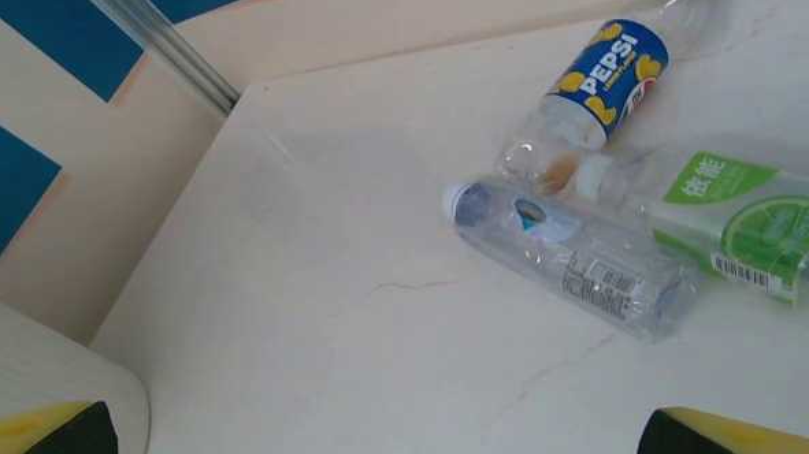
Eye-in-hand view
Input: After releasing the green-labelled bottle at <727, 203>, which way in the camera image should the wrist move to get to the white-capped bottle at <570, 253>, right or left?
Output: Left
Input: Coming at the Pepsi bottle at <611, 74> from the side opposite the gripper: is that from the right or left in the image?
Output: Right
Input: Printed on a clear overhead transparency and flipped over, which side of the green-labelled bottle at <727, 203> would the white-capped bottle at <570, 253> show up on, left or right?
Output: Right
Input: With columns numbered from the right edge, is the column shift that would bring the Pepsi bottle at <611, 74> to the centre positive or negative?
Output: Positive
